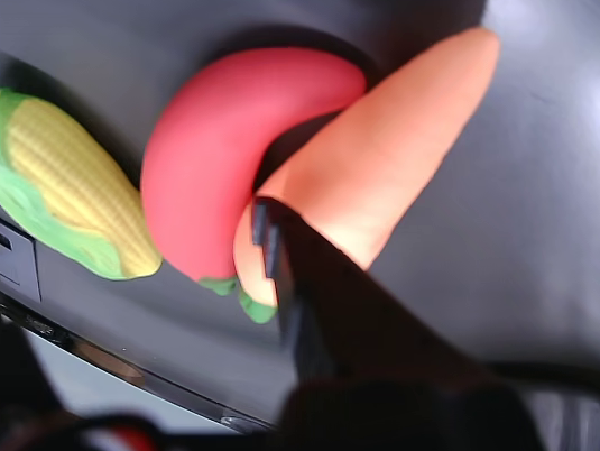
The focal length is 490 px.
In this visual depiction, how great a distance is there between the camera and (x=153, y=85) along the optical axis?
166mm

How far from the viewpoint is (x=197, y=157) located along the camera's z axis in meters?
0.14

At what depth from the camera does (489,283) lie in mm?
204

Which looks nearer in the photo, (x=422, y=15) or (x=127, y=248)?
(x=422, y=15)

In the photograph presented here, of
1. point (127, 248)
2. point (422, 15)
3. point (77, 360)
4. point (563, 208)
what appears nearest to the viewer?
point (422, 15)

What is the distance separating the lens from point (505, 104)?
0.435 feet

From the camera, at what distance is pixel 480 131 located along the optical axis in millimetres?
144

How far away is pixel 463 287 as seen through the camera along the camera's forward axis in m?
0.21

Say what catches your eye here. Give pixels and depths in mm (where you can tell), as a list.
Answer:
- orange toy (399, 139)
- chilli (221, 152): 143 mm

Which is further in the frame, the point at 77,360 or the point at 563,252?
the point at 77,360

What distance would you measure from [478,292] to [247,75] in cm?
14.6

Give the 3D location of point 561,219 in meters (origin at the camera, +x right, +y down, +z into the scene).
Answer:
(0.099, -0.003, 0.161)

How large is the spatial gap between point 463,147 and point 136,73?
11.8 cm

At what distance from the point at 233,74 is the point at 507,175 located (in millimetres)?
96

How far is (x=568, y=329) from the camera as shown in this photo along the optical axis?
216 millimetres

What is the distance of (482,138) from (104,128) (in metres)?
0.15

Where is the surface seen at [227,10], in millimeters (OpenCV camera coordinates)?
(-21, -65, 134)

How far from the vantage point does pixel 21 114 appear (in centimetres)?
16.3
